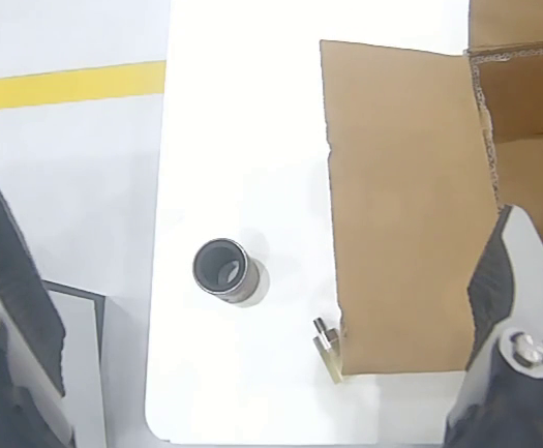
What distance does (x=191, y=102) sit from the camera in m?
0.573

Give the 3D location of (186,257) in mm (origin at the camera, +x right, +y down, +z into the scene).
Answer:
(-90, 34, 527)

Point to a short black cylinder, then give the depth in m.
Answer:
(228, 269), 0.452 m

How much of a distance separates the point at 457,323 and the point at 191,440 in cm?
29.4

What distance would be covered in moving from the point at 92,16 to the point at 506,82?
1.283m

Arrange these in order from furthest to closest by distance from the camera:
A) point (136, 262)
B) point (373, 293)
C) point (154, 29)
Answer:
1. point (154, 29)
2. point (136, 262)
3. point (373, 293)

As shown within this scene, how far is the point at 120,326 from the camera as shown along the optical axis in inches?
44.80

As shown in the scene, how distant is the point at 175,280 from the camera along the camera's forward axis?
20.58 inches

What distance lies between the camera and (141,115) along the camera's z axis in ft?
4.145

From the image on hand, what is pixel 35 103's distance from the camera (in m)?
1.306

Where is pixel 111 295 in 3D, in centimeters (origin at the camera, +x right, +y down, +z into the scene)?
(-37.2, 16.5, 115.7)

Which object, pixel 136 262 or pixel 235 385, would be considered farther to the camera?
pixel 136 262

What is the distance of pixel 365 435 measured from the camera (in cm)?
46.5

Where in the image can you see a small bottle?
[326,355]

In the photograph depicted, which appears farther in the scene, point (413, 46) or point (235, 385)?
point (413, 46)

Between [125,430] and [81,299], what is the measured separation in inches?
11.80

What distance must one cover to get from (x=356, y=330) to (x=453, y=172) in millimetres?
134

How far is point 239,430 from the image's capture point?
0.479 metres

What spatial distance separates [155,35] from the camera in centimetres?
132.9
